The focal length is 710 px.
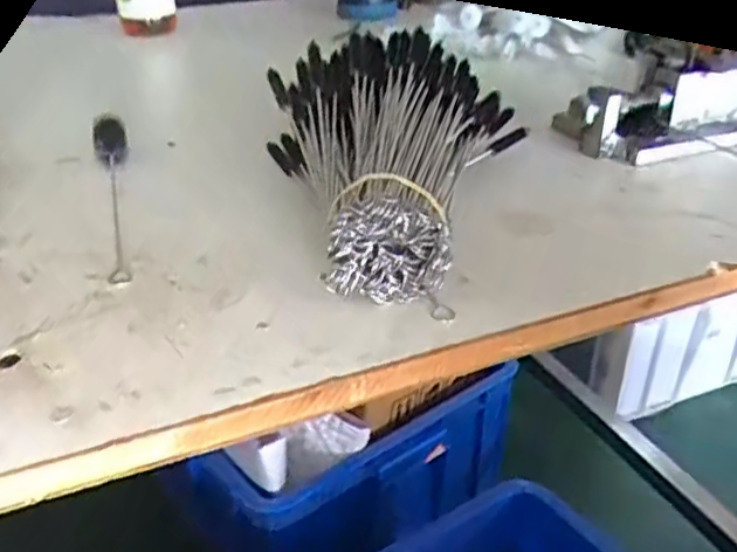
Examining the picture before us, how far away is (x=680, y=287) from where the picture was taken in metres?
0.303

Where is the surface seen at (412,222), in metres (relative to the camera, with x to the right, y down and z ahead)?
(0.017, -0.020, 0.269)

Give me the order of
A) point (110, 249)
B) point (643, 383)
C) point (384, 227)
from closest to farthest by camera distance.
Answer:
point (384, 227) < point (110, 249) < point (643, 383)

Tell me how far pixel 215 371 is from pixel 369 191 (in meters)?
0.090

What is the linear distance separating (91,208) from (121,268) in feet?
0.223

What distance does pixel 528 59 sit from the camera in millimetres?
601

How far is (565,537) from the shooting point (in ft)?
2.324

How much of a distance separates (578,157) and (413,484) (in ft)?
1.922

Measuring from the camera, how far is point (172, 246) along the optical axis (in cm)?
34.3

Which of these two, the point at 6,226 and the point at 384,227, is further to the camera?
the point at 6,226

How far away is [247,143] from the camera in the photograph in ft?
1.500

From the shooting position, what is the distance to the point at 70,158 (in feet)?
1.405

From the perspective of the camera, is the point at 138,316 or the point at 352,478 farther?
the point at 352,478

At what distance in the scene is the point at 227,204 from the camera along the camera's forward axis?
39.6 cm

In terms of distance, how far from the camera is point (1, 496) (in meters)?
0.218

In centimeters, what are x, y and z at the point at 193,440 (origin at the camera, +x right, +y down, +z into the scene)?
(-5.8, 5.5, 23.7)

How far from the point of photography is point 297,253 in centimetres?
33.5

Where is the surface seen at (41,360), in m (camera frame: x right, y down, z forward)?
(-0.120, 0.031, 0.261)

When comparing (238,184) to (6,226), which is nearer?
(6,226)

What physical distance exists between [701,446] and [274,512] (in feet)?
2.891

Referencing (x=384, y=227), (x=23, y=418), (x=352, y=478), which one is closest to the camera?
(x=23, y=418)

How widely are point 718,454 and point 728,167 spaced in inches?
43.20

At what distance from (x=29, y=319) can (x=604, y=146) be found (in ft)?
1.063
